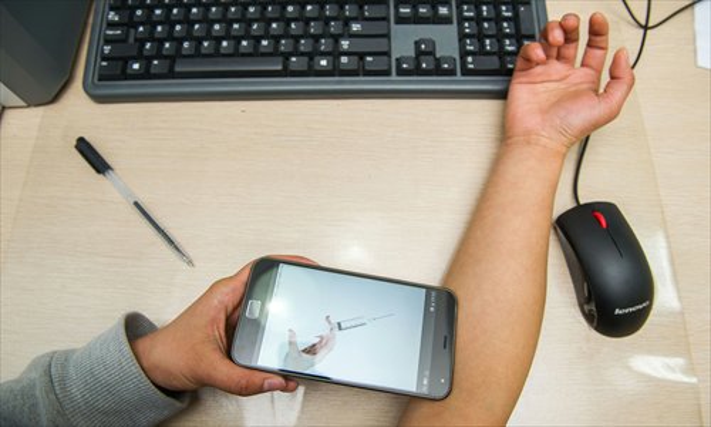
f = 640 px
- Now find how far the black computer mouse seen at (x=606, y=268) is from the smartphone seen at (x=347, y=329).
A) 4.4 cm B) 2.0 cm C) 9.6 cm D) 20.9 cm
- D
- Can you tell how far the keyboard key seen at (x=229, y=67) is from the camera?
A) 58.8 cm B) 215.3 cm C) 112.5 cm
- A
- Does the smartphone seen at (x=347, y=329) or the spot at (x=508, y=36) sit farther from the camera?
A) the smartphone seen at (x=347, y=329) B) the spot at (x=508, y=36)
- B
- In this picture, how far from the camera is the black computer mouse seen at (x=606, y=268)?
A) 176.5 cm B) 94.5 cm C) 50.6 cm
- C
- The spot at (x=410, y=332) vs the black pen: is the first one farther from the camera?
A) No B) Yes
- A
